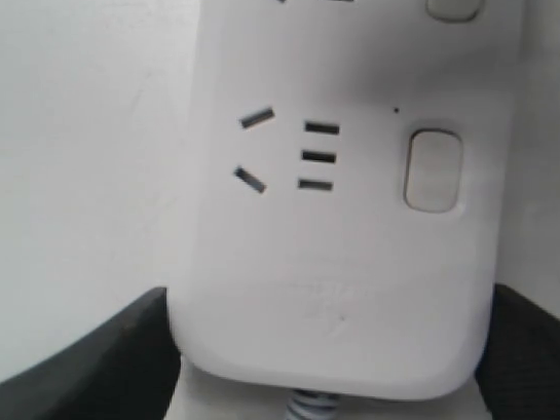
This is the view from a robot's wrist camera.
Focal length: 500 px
How far above or below the gripper's pointing line does the power strip at <353, 110> sit in the in-hand camera? Give it in inches. No need to be exact. Use signs: + is up. +2
Distance of the power strip at <353, 110> from the lens? Give it in inches. No need to be exact. 4
